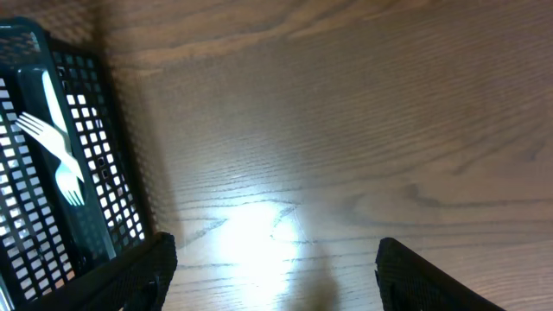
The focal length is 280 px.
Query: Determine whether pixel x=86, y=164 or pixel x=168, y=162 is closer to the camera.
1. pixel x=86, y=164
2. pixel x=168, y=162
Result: 1.
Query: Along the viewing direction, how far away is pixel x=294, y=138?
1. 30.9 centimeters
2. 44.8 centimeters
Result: 1.
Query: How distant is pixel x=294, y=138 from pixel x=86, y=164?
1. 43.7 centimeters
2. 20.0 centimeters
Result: 2.
